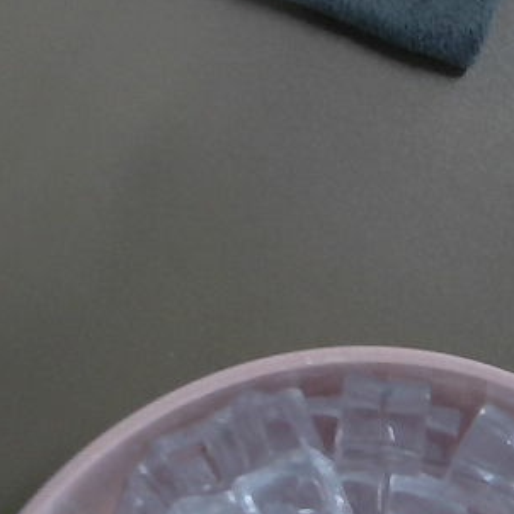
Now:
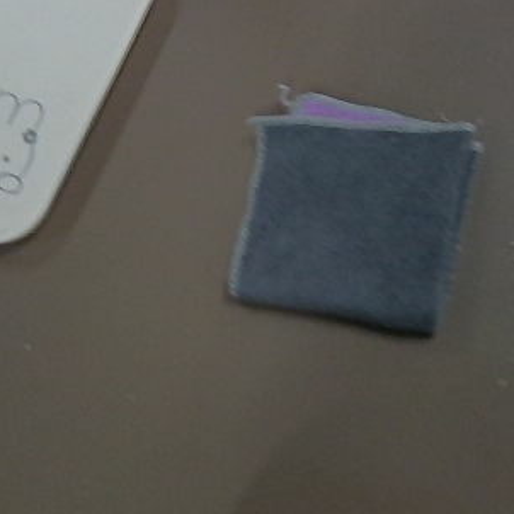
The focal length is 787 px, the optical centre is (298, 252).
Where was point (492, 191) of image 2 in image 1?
out of view
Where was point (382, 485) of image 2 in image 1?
[354, 276]
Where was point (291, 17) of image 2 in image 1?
out of view
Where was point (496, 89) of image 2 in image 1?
out of view
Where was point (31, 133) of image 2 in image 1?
out of view
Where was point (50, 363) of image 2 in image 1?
out of view
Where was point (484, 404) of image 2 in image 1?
out of view
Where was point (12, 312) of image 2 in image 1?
out of view
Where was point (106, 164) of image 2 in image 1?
out of view
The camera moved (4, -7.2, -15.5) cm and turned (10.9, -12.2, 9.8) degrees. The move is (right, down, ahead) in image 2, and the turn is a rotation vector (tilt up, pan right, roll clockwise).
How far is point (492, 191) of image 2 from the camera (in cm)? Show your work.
Match in image 1: out of view, so can't triangulate
Depth ≈ 45.2 cm
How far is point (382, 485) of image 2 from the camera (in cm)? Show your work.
Match in image 1: (354, 276)
Lens distortion: small
With the camera's turn undone = (354, 276) rotated by (-10.9, 12.2, -9.8) degrees = (548, 407)
Parallax in x = 548 - 382 = 166 px
Pixels from centre = 548 - 298 = 250 px
Depth = (focal length · move right - pixels from centre · move ahead) / parallax = (787 · 4 - 250 · (-15.5)) / 166 = (3148 - (-3875)) / 166 = 7023 / 166 = 42.3 cm
